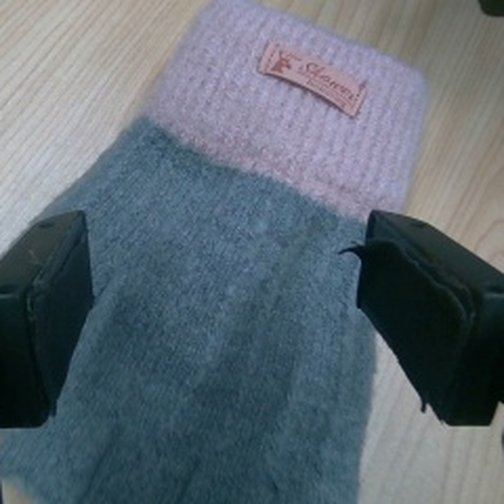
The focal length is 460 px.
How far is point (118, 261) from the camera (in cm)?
12.3
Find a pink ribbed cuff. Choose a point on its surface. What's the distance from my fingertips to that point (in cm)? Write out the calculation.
Where the fingertips would meet: pixel (215, 232), depth ≈ 10.8 cm
Pink ribbed cuff: pixel (240, 114), depth ≈ 12.8 cm
Forward = object depth − fingertip depth = 12.8 − 10.8 = 2.0 cm
Right of the fingertips ≈ 0.8 cm
Down from the fingertips ≈ -3.4 cm
Straight-line distance = √(forward² + right² + down²) = √(2.0² + 0.8² + (-3.4)²) = 4.0 cm
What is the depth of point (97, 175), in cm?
13.4
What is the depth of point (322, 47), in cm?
13.5
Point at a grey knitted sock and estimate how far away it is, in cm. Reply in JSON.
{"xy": [215, 400], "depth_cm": 11.5}
